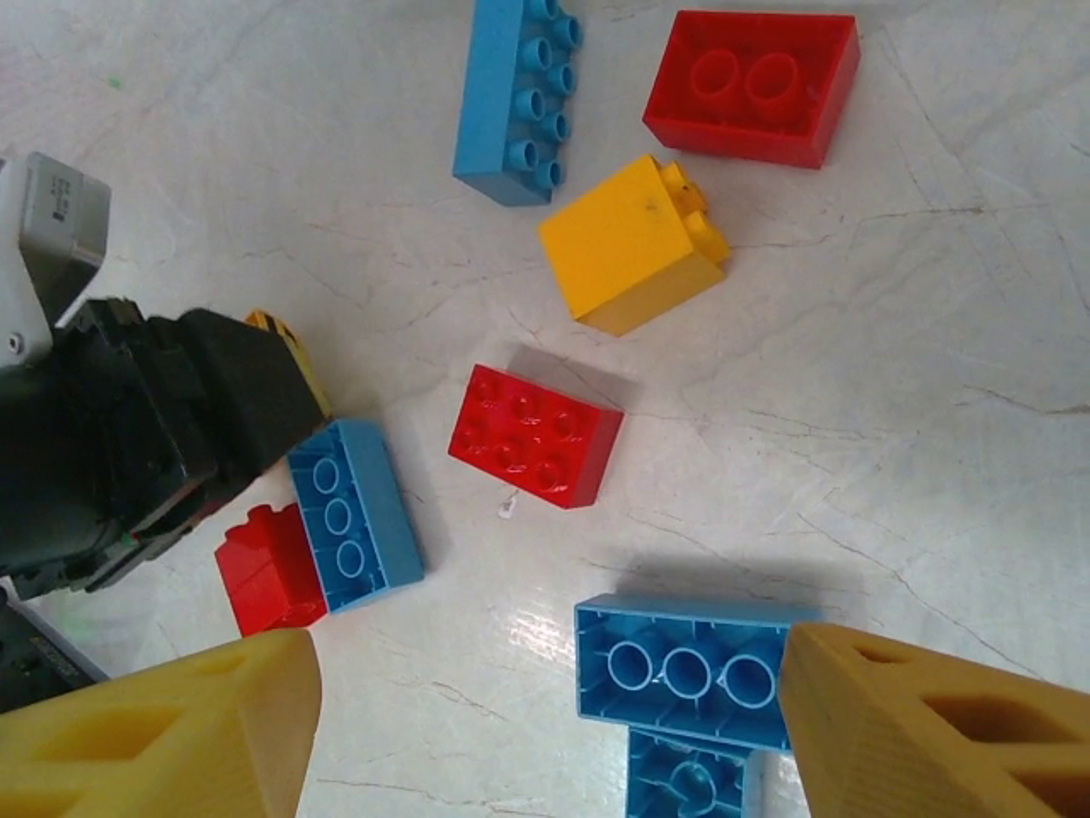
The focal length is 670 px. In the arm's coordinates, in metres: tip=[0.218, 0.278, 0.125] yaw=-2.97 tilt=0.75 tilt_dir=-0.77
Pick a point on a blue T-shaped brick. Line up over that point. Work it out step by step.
Blue T-shaped brick: pixel (690, 673)
Where the gripper would land: (740, 574)
Error right in the picture ≈ -0.010 m
Error up in the picture ≈ -0.025 m
Picture right, in the arm's axes = (cos(yaw), sin(yaw)) = (cos(-2.97), sin(-2.97)) = (-0.985, -0.171)
Picture up, in the arm's axes = (-sin(yaw), cos(yaw)) = (0.171, -0.985)
Move = error right × picture right + error up × picture up = -0.010 × (-0.985, -0.171) + (-0.025) × (0.171, -0.985) = (0.006, 0.026) m
Goal = tip + move = (0.218, 0.278) + (0.006, 0.026) = (0.224, 0.304) m
Length of the move = √(0.006² + 0.026²) = 0.027 m
Already lined up (within 0.02 m)? 0.027 ≥ 0.02, so no
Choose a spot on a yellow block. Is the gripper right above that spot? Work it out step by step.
Yellow block: pixel (634, 242)
Where the gripper would land: (740, 574)
Error right in the picture ≈ -0.015 m
Error up in the picture ≈ 0.090 m
Picture right, in the arm's axes = (cos(yaw), sin(yaw)) = (cos(-2.97), sin(-2.97)) = (-0.985, -0.171)
Picture up, in the arm's axes = (-sin(yaw), cos(yaw)) = (0.171, -0.985)
Move = error right × picture right + error up × picture up = -0.015 × (-0.985, -0.171) + 0.090 × (0.171, -0.985) = (0.030, -0.086) m
Goal = tip + move = (0.218, 0.278) + (0.030, -0.086) = (0.248, 0.192) m
Length of the move = √(0.030² + (-0.086)²) = 0.091 m
Lined up (within 0.02 m)? 0.091 ≥ 0.02, so no
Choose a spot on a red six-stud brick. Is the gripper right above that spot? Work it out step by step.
Red six-stud brick: pixel (537, 435)
Where the gripper would land: (740, 574)
Error right in the picture ≈ -0.054 m
Error up in the picture ≈ 0.042 m
Picture right, in the arm's axes = (cos(yaw), sin(yaw)) = (cos(-2.97), sin(-2.97)) = (-0.985, -0.171)
Picture up, in the arm's axes = (-sin(yaw), cos(yaw)) = (0.171, -0.985)
Move = error right × picture right + error up × picture up = -0.054 × (-0.985, -0.171) + 0.042 × (0.171, -0.985) = (0.060, -0.032) m
Goal = tip + move = (0.218, 0.278) + (0.060, -0.032) = (0.278, 0.246) m
Length of the move = √(0.060² + (-0.032)²) = 0.068 m
Lined up (within 0.02 m)? 0.068 ≥ 0.02, so no
